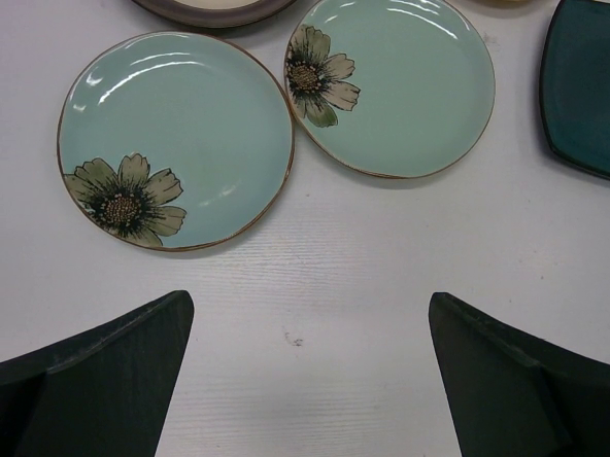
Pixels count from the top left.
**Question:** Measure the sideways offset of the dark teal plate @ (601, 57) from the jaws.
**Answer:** 278 mm right

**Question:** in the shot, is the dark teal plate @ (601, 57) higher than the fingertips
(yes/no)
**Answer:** yes

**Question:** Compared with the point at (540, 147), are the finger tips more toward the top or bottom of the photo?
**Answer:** bottom

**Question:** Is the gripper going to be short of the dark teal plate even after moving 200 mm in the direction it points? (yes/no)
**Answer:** yes

